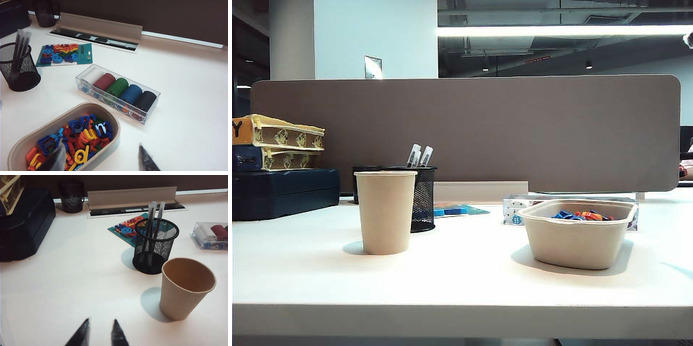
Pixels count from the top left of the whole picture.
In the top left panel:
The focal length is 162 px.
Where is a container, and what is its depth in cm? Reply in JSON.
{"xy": [17, 68], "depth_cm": 38.7}
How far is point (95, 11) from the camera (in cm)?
68.1
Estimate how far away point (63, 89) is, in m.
0.443
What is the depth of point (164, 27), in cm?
63.2
